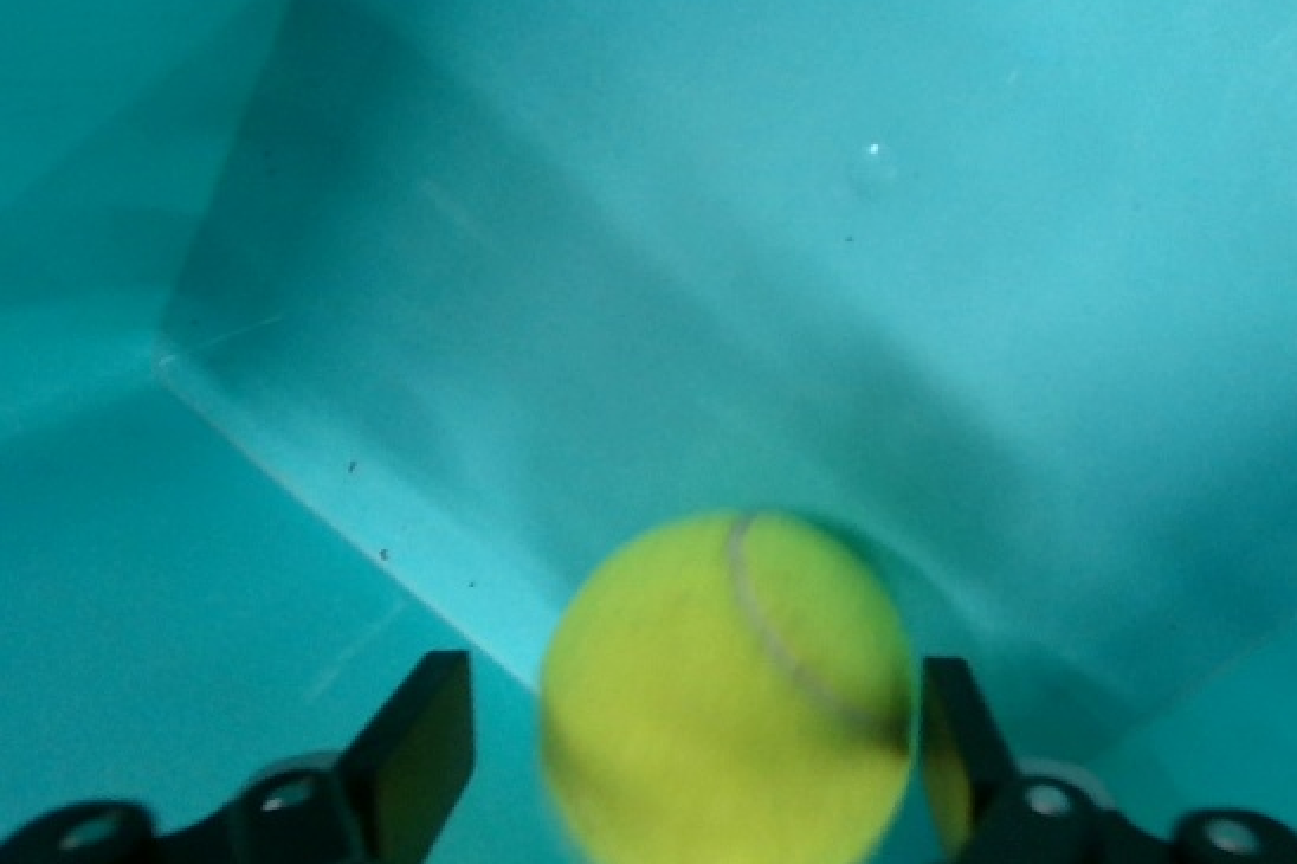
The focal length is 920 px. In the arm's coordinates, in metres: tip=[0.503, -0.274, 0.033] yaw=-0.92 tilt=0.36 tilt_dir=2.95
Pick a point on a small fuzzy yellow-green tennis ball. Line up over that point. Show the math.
Small fuzzy yellow-green tennis ball: pixel (727, 690)
Going straight down, the gripper lands at: (702, 689)
Offset right in the picture ~ 0.009 m
Offset up in the picture ~ 0.010 m
Picture right, in the arm's axes = (cos(yaw), sin(yaw)) = (cos(-0.92), sin(-0.92)) = (0.606, -0.796)
Picture up, in the arm's axes = (-sin(yaw), cos(yaw)) = (0.796, 0.606)
Move = offset right * picture right + offset up * picture up = 0.009 * (0.606, -0.796) + 0.010 * (0.796, 0.606) = (0.013, -0.001) m
New position = tip + move = (0.503, -0.274) + (0.013, -0.001) = (0.516, -0.275) m
Length of the move = sqrt(0.013**2 + (-0.001)**2) = 0.013 m
Lined up before the move (within 0.02 m)? 0.013 < 0.02, so yes
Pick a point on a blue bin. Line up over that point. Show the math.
Blue bin: pixel (990, 181)
Going straight down, the gripper lands at: (702, 689)
Offset right in the picture ~ 0.044 m
Offset up in the picture ~ 0.087 m
Picture right, in the arm's axes = (cos(yaw), sin(yaw)) = (cos(-0.92), sin(-0.92)) = (0.606, -0.796)
Picture up, in the arm's axes = (-sin(yaw), cos(yaw)) = (0.796, 0.606)
Move = offset right * picture right + offset up * picture up = 0.044 * (0.606, -0.796) + 0.087 * (0.796, 0.606) = (0.096, 0.018) m
New position = tip + move = (0.503, -0.274) + (0.096, 0.018) = (0.599, -0.256) m
Length of the move = sqrt(0.096**2 + 0.018**2) = 0.098 m
Lined up before the move (within 0.02 m)? 0.098 >= 0.02, so no
